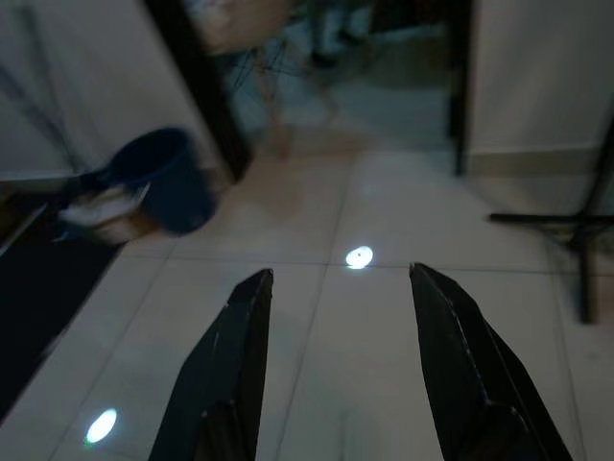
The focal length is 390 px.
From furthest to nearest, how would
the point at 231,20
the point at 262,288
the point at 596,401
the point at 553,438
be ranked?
the point at 231,20, the point at 596,401, the point at 262,288, the point at 553,438

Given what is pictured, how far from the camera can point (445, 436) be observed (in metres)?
0.086

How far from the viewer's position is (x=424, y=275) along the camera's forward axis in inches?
3.92

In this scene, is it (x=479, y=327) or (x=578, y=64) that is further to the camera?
(x=578, y=64)

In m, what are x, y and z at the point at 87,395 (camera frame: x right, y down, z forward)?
(-0.577, 0.428, 1.006)

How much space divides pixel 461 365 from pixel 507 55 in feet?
3.447

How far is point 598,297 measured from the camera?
0.874 m

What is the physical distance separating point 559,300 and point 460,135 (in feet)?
1.677

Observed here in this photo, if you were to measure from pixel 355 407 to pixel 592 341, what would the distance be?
1.707 ft

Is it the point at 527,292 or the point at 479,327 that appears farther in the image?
the point at 527,292

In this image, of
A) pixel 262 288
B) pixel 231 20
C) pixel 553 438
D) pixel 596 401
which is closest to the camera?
pixel 553 438

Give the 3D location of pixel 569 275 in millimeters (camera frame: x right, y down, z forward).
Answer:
(606, 108, 920)

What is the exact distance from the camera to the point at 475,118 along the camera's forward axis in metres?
1.076

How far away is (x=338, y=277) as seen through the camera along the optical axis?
3.488ft

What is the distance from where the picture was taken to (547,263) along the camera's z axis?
94.9 centimetres

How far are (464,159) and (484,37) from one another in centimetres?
36.3

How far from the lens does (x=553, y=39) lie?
0.877m

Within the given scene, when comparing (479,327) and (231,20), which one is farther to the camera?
(231,20)

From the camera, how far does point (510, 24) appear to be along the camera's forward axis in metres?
0.882

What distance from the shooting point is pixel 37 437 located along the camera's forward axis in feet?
3.171

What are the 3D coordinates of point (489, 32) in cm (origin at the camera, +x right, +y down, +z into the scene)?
(41.0, -45.4, 90.2)

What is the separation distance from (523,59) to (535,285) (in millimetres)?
533

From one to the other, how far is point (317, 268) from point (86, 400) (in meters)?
0.683
